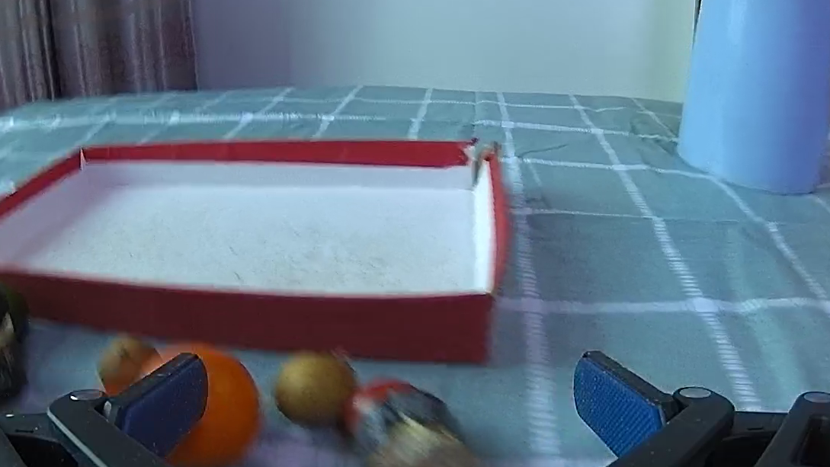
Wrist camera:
pos of the blue kettle relative to cam, x right, y up, z backward, in centimeters
30.5, 11.1, -39.1
